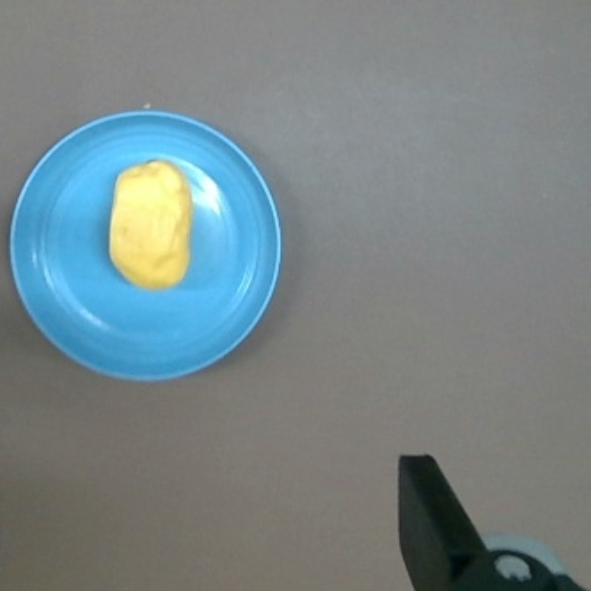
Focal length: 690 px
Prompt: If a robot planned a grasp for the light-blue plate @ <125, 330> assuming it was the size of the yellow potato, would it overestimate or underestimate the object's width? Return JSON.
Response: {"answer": "underestimate"}

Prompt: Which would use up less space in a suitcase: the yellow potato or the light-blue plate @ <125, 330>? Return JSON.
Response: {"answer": "the yellow potato"}

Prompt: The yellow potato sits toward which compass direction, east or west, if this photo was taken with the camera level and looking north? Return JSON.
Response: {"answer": "west"}

